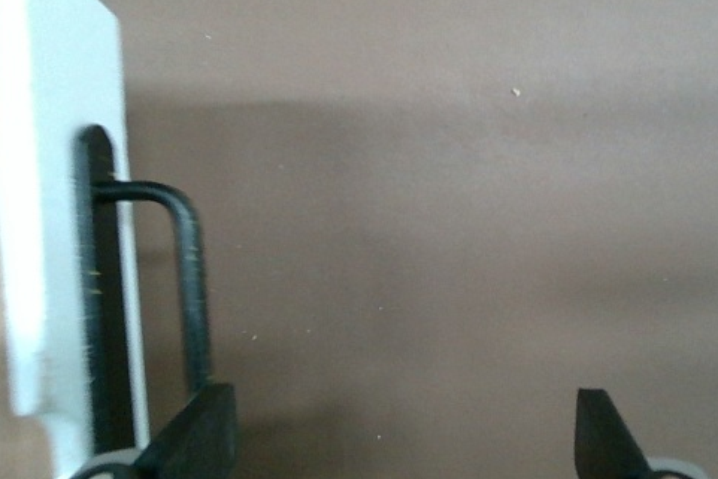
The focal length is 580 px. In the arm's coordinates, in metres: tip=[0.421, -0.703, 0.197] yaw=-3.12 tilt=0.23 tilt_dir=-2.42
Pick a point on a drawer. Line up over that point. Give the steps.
Drawer: at (51, 212)
Spot straight below the gripper: (371, 323)
Error right in the image ~ -0.101 m
Error up in the image ~ 0.061 m
Image right, in the arm's axes = (cos(yaw), sin(yaw)) = (cos(-3.12), sin(-3.12)) = (-1.000, -0.022)
Image up, in the arm's axes = (-sin(yaw), cos(yaw)) = (0.022, -1.000)
Move = error right * image right + error up * image up = -0.101 * (-1.000, -0.022) + 0.061 * (0.022, -1.000) = (0.102, -0.059) m
Goal = tip + move = (0.421, -0.703) + (0.102, -0.059) = (0.523, -0.762) m
Distance to move = sqrt(0.102**2 + (-0.059)**2) = 0.118 m
Already lined up (within 0.02 m)? 0.118 >= 0.02, so no
